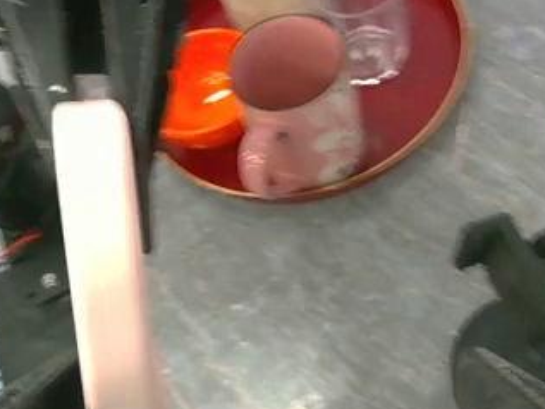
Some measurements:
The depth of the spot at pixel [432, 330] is 48.2 centimeters.
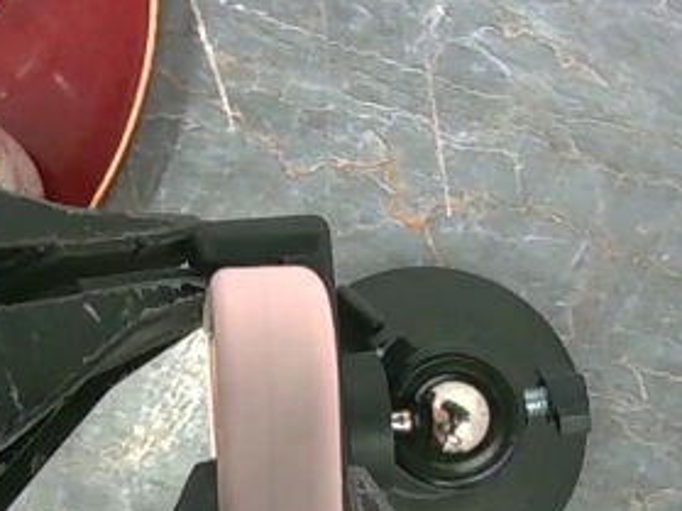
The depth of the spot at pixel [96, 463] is 34.9 centimeters.
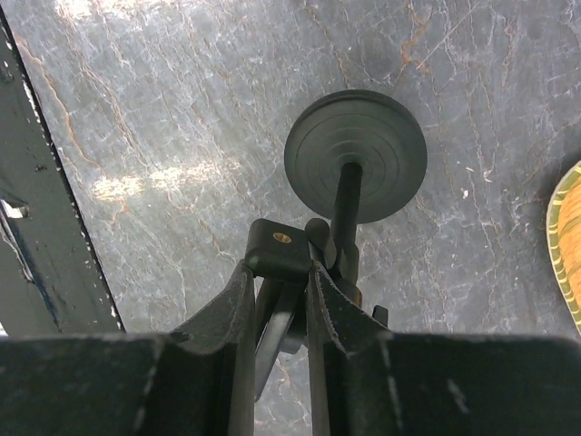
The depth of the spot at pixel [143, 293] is 35.1 centimeters.
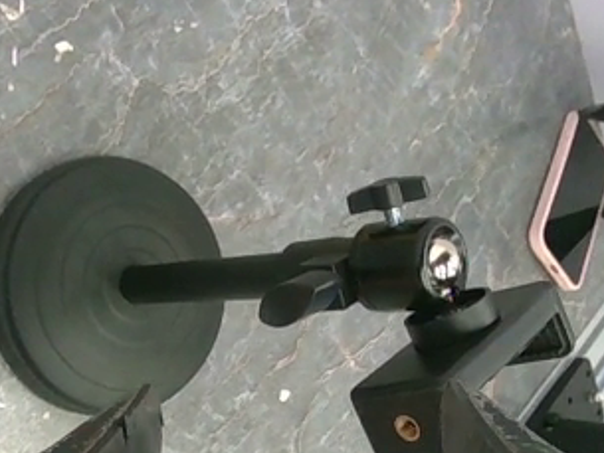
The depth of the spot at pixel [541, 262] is 61.6 centimeters.
